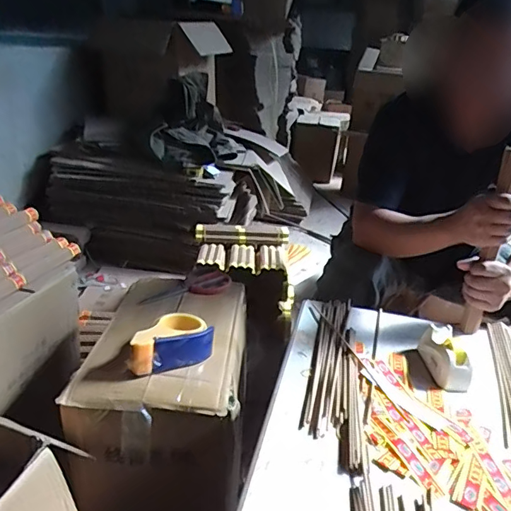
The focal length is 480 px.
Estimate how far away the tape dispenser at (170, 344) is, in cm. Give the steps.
Endpoints: (129, 351), (214, 332)
Physical size ~ 15.0 cm
Apparent size = sqrt((214 - 129)**2 + (351 - 332)**2) = 87 px
Distance = focal length * physical size / apparent size = 480 * 15.0 / 87 = 82.8 cm
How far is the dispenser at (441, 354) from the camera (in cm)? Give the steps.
Endpoints: (428, 327), (466, 392)
Physical size ~ 12.6 cm
Apparent size = sqrt((466 - 428)**2 + (392 - 327)**2) = 75 px
Distance = focal length * physical size / apparent size = 480 * 12.6 / 75 = 80.6 cm
